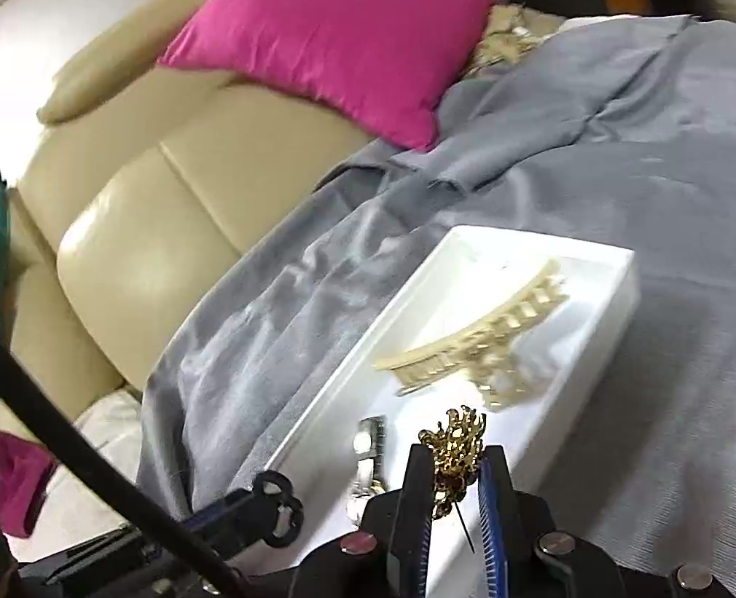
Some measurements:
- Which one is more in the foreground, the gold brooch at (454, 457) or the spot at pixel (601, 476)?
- The gold brooch at (454, 457) is closest.
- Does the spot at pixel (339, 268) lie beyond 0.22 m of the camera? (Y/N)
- Y
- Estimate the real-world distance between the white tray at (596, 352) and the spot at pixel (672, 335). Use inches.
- Approximately 2.3 in.
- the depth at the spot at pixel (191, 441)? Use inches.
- Looks like 15.5 in.
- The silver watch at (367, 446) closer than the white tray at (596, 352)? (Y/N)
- N
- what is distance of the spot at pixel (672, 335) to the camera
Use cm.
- It's about 21.5 cm away.
